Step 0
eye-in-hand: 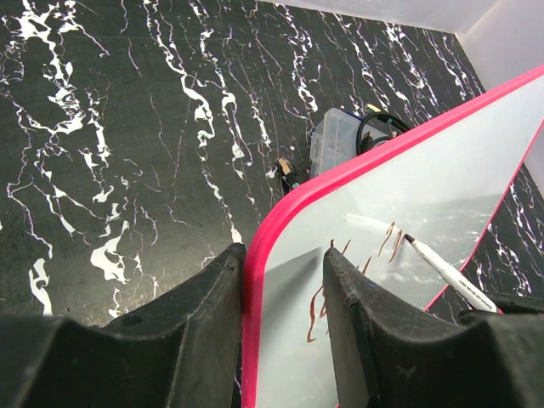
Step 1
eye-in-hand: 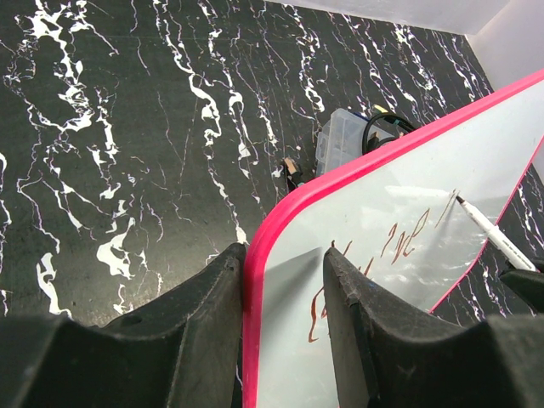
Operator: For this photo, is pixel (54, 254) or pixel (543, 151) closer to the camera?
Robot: pixel (54, 254)
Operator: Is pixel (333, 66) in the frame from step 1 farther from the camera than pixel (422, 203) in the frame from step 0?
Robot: yep
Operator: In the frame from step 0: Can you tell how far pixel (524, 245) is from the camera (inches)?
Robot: around 25.6 in
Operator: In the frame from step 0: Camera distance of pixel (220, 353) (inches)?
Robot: around 3.7 in
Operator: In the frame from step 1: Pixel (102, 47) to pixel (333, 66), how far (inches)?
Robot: around 13.1 in
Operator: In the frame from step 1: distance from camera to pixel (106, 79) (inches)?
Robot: around 15.7 in
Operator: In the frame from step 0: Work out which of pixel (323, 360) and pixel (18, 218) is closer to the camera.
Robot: pixel (323, 360)
